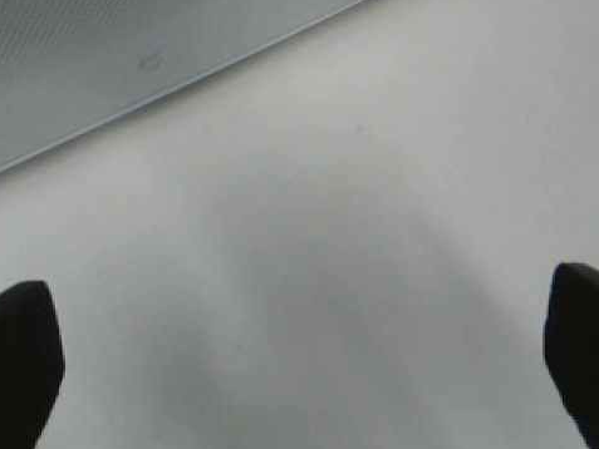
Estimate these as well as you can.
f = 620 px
<question>Give me the depth of the spot at pixel <229, 149>. Round it.</question>
<answer>~26 cm.</answer>
<question>Looking at this photo, is the spot at pixel <462, 399> or the spot at pixel <387, 64> farther from where the picture was taken?</question>
<answer>The spot at pixel <387, 64>.</answer>
<question>what is distance of the spot at pixel <574, 410> to the camera
Round it.</question>
<answer>~12 cm.</answer>
<question>nearer the camera? the spot at pixel <171, 93> or the spot at pixel <486, 400></question>
<answer>The spot at pixel <486, 400>.</answer>
<question>Tell me the distance between the camera and the spot at pixel <124, 257>. Round it.</question>
<answer>~24 cm.</answer>
